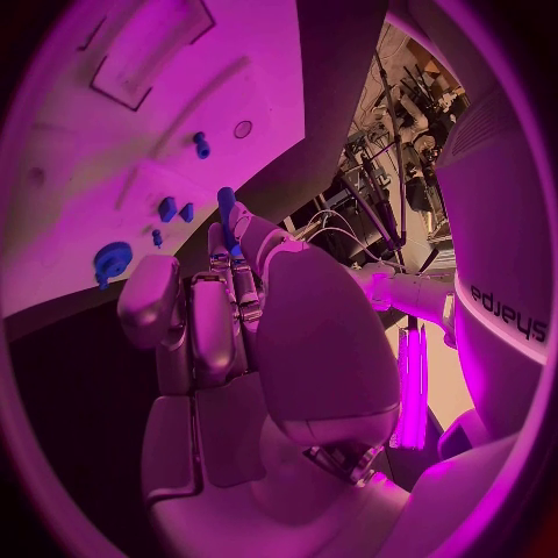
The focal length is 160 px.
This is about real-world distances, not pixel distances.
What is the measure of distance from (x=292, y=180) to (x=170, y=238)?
0.997ft

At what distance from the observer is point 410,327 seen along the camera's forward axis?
1.550ft

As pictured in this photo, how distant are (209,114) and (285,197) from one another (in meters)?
0.361

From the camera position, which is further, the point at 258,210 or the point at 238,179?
the point at 258,210

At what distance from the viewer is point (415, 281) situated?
0.318m

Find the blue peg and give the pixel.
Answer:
(227, 206)

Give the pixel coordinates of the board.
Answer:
[129,129]

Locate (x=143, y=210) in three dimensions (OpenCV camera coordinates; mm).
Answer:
(-166, -68, 149)

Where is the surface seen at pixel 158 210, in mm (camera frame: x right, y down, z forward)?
(-155, -72, 168)

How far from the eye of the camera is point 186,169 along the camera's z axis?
0.147m

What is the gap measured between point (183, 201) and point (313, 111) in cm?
21.9

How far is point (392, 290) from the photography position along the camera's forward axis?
36.5 cm

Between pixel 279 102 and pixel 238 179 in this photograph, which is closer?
pixel 279 102

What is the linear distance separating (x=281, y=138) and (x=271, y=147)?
1.9 centimetres

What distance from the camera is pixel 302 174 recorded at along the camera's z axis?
370 millimetres

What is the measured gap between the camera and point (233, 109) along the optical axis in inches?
4.58

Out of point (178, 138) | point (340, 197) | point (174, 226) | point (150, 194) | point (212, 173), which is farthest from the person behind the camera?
point (340, 197)

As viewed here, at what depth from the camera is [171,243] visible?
27.2cm

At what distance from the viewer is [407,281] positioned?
0.335m
